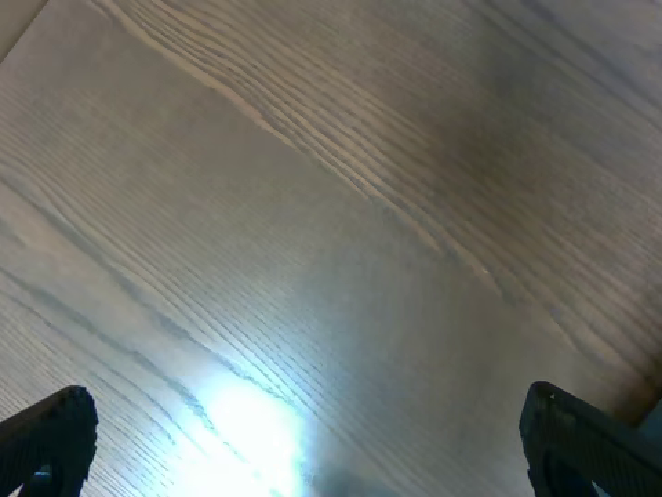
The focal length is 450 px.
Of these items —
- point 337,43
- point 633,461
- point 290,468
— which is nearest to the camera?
point 633,461

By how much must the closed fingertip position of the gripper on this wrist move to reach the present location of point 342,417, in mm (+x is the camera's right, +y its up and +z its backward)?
(17, -111, -291)

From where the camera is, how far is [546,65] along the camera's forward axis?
0.408 meters

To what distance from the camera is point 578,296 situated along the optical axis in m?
0.392

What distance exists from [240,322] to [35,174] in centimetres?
24.5

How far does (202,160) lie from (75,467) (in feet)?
1.147

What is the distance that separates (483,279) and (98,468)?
1.244 ft

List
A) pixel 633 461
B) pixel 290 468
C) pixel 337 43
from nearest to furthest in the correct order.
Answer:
1. pixel 633 461
2. pixel 290 468
3. pixel 337 43

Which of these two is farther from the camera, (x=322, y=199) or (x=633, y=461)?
(x=322, y=199)

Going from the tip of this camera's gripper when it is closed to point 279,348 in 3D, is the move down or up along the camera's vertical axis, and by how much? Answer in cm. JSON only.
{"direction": "down", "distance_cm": 5.4}

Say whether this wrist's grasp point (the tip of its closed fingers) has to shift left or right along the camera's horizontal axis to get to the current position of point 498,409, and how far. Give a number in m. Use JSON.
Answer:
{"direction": "right", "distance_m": 0.148}

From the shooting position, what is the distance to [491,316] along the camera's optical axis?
392 mm

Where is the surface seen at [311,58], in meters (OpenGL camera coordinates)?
(-0.019, 0.175, -0.412)

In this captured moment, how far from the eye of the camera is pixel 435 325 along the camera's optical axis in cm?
39.1

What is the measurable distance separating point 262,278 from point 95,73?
256mm

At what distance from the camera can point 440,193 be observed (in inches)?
15.77

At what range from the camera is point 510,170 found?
15.81 inches

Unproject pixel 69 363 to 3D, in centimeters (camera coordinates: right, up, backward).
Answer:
(-24.0, -10.6, -39.2)

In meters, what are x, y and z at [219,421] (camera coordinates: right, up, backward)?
(-0.098, -0.152, -0.386)

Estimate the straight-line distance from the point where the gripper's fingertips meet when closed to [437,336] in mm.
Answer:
314

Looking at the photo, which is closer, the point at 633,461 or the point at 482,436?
the point at 633,461

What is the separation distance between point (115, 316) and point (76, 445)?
342mm

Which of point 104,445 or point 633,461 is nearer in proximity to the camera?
point 633,461

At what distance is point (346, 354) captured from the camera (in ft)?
1.281

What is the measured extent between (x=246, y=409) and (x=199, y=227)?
167 mm

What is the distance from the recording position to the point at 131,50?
0.415 meters

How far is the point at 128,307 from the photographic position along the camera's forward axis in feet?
1.298
